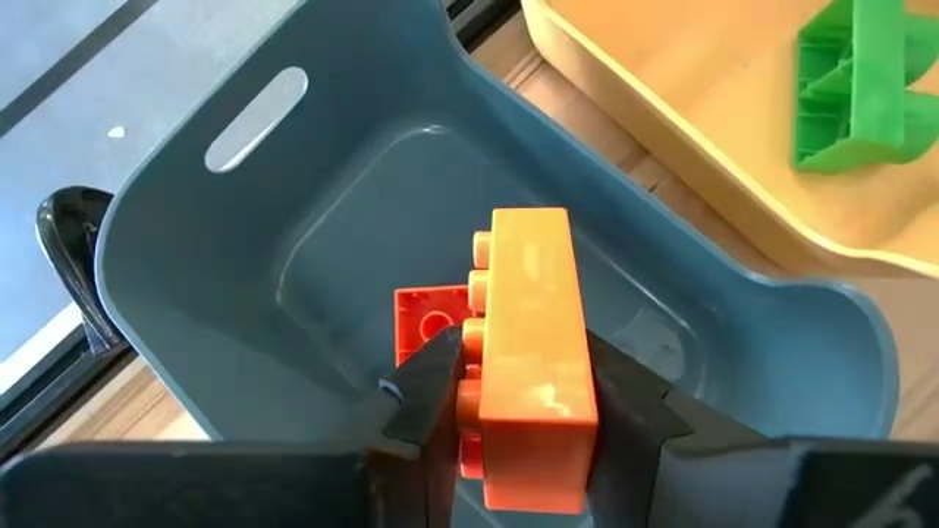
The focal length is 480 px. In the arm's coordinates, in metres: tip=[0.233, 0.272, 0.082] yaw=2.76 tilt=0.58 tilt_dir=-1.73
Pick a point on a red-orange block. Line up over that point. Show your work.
Red-orange block: at (531, 314)
Where the gripper would land: (517, 351)
Gap right in the image: about 0.004 m
Gap up in the image: about 0.006 m
Image right, in the arm's axes = (cos(yaw), sin(yaw)) = (cos(2.76), sin(2.76)) = (-0.928, 0.372)
Image up, in the arm's axes = (-sin(yaw), cos(yaw)) = (-0.372, -0.928)
Move = gap right * image right + gap up * image up = 0.004 * (-0.928, 0.372) + 0.006 * (-0.372, -0.928) = (-0.006, -0.004) m
New position = tip + move = (0.233, 0.272) + (-0.006, -0.004) = (0.227, 0.268) m
Distance to move = sqrt((-0.006)^2 + (-0.004)^2) = 0.007 m
Lined up already (within 0.02 m)? 0.007 < 0.02, so yes
